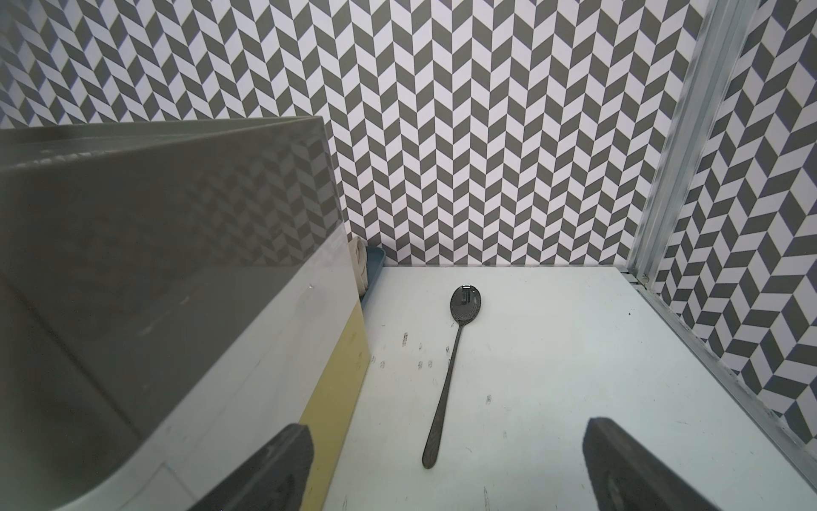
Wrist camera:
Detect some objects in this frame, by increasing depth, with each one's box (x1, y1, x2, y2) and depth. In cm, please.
- black spoon: [422, 285, 481, 469]; 41.7 cm
- blue plastic object: [360, 247, 386, 308]; 54.9 cm

